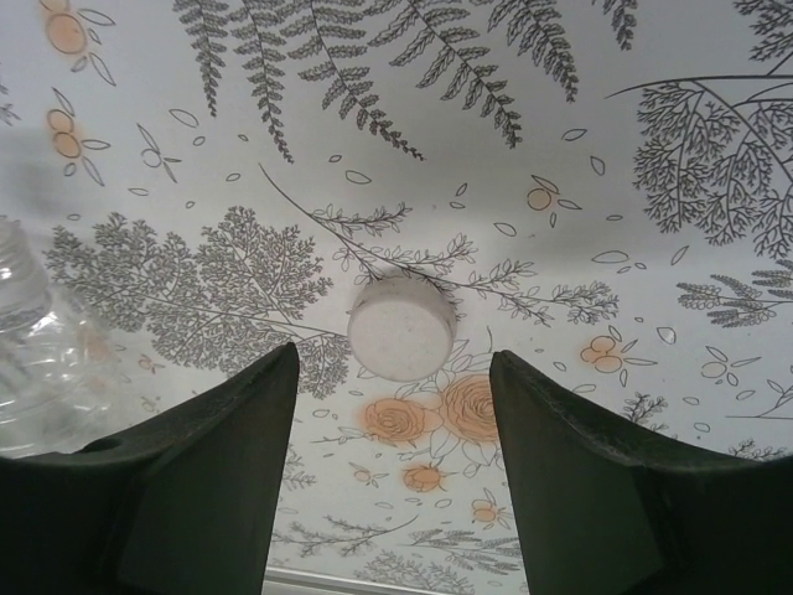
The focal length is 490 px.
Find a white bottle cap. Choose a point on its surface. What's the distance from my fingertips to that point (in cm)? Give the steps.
Where the fingertips would meet: at (393, 358), depth ≈ 14.9 cm
White bottle cap: at (403, 322), depth ≈ 17.1 cm
Ahead = object depth − fingertip depth = 17.1 − 14.9 = 2.2 cm
Right of the fingertips ≈ 0.3 cm
Down from the fingertips ≈ -1.0 cm
Straight-line distance = √(ahead² + right² + down²) = √(2.2² + 0.3² + (-1.0)²) = 2.4 cm
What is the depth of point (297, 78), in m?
0.146
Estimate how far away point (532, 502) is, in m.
0.102
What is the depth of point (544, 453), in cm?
9.4
